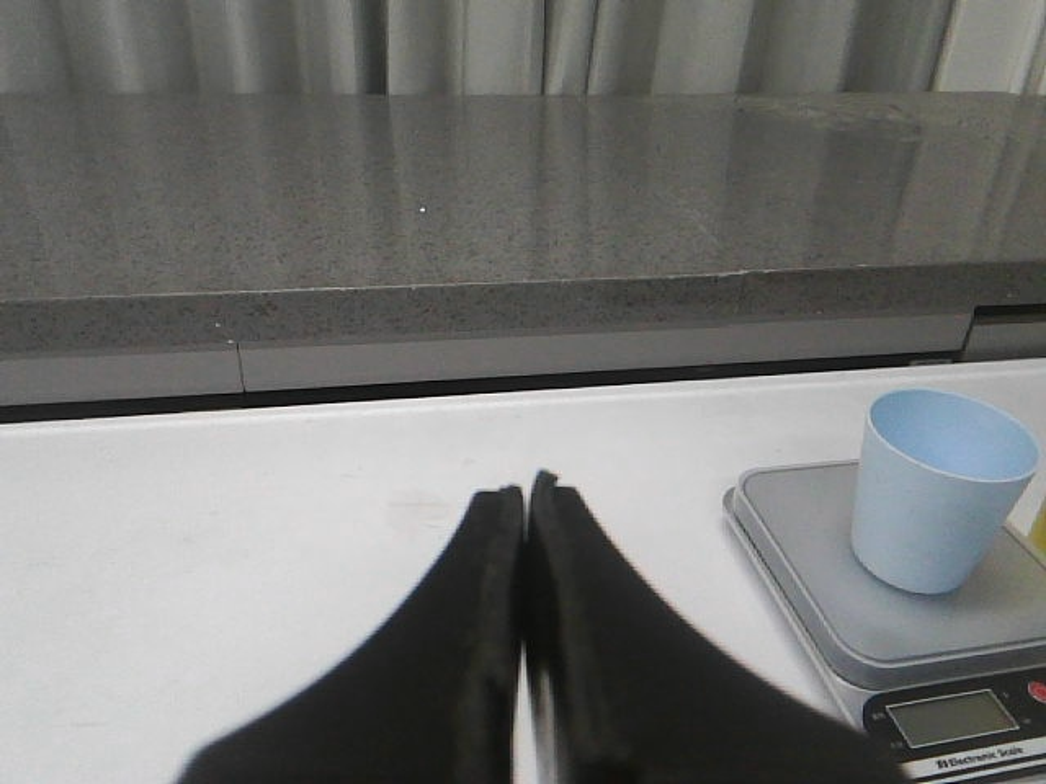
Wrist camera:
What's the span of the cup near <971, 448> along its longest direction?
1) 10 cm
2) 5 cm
1

